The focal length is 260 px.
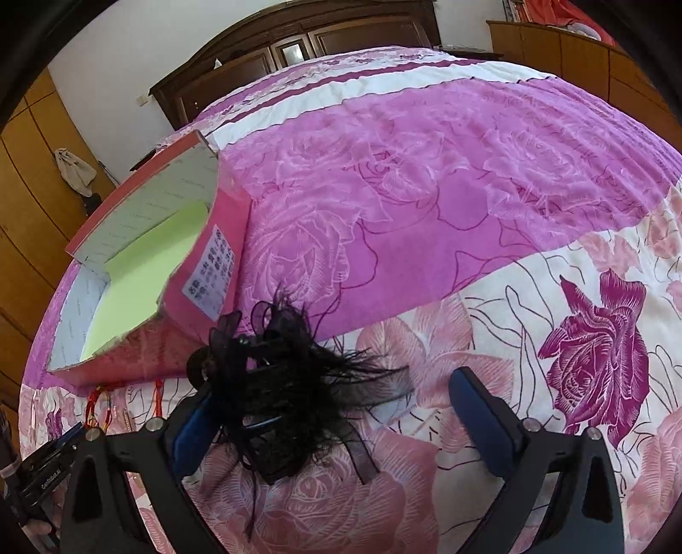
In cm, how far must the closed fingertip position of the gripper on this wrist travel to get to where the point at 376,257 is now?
5.9

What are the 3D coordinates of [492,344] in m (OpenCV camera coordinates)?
(0.063, 0.020, 0.095)

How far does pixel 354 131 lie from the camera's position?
0.749 ft

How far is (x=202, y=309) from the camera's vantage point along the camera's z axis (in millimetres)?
120

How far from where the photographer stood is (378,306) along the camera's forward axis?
0.386 ft

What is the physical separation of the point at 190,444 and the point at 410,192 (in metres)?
0.173

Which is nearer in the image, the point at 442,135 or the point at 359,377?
the point at 359,377

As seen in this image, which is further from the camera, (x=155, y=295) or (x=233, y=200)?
(x=155, y=295)

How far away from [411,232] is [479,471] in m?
0.118

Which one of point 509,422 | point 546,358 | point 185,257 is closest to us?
point 509,422

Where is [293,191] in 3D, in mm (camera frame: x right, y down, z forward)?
(-38, -82, 192)

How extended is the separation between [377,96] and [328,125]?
160 mm

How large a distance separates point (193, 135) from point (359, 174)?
5.39 inches

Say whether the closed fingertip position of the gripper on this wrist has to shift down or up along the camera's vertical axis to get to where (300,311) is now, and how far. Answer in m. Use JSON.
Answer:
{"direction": "up", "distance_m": 0.029}

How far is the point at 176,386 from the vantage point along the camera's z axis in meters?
0.129

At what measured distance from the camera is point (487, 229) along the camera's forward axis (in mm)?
126

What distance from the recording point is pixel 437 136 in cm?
19.2

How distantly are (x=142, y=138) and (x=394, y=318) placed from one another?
2424 mm

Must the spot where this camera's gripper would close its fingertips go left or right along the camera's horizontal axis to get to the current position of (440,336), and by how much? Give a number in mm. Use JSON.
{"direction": "right", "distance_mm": 40}

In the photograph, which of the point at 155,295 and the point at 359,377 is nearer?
the point at 359,377

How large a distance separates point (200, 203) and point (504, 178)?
0.261m

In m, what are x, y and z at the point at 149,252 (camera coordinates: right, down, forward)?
(-0.214, -0.048, 0.232)

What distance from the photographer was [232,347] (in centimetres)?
9.0

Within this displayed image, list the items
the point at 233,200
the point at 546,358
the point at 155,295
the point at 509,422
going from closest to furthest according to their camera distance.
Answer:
the point at 509,422, the point at 546,358, the point at 233,200, the point at 155,295

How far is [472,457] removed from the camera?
0.072 m

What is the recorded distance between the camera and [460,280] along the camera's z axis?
0.114 metres

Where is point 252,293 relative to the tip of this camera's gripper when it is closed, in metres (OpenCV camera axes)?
(-0.053, -0.038, 0.018)
